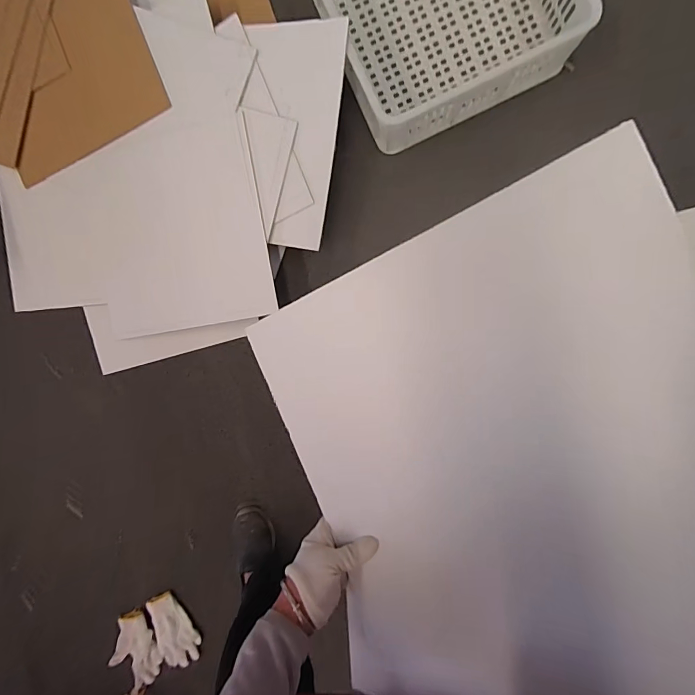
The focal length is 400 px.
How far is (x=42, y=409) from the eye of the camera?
1008 millimetres

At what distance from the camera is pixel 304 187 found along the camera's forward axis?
0.773m

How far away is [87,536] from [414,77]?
1265 mm

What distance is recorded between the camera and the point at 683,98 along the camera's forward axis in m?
0.851

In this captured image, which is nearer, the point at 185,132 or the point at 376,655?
the point at 376,655

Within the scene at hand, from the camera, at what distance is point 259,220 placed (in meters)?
0.802

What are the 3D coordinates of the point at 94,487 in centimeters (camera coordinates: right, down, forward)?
(-59.5, 33.0, 95.0)

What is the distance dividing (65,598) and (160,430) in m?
0.513

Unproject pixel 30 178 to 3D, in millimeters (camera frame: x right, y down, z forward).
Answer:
(-689, -367, 877)

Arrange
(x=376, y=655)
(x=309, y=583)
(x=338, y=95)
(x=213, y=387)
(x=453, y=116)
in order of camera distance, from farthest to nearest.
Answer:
(x=213, y=387) → (x=453, y=116) → (x=338, y=95) → (x=376, y=655) → (x=309, y=583)

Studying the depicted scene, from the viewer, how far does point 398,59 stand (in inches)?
32.42

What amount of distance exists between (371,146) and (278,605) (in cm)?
80.7

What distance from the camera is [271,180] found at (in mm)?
788

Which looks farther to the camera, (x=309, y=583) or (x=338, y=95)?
(x=338, y=95)

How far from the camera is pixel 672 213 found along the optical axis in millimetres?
294

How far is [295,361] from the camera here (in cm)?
45.4

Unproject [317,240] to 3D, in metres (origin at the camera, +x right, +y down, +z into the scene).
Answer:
(-0.057, -0.206, 0.778)

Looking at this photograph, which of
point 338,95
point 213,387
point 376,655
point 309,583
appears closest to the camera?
point 309,583

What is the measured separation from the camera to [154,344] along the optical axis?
908mm

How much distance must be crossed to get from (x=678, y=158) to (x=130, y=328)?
1.260m

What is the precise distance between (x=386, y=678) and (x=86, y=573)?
34.63 inches

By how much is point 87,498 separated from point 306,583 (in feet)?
2.619

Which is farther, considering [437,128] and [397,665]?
[437,128]
